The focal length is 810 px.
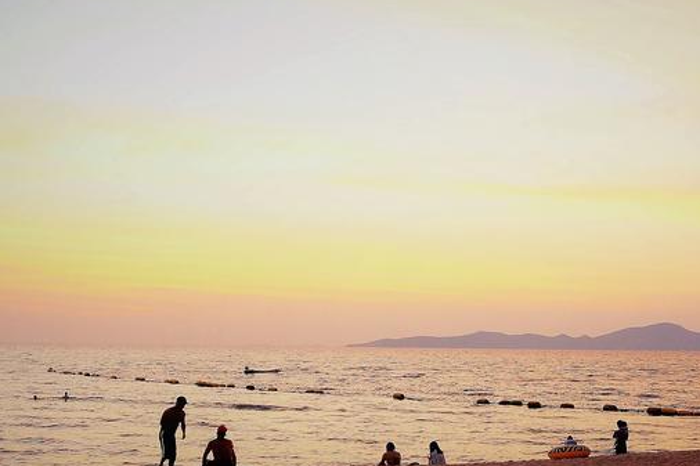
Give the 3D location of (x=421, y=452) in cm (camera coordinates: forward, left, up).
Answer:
(3619, -327, -1008)

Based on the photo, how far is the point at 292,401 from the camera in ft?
225

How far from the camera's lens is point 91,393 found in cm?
7640

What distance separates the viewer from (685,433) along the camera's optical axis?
40.9 metres

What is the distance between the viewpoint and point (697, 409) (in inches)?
2239

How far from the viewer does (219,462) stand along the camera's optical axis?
974 inches

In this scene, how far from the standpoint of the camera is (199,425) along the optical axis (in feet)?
156

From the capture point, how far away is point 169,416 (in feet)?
84.5

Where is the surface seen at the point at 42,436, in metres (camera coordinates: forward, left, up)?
(41.40, 14.62, -9.98)

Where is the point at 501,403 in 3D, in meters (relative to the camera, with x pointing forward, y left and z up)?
(66.68, -12.88, -14.50)

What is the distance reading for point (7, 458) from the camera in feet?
110

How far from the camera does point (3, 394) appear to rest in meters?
71.8

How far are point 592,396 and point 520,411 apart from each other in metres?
20.8

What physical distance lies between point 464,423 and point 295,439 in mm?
12817
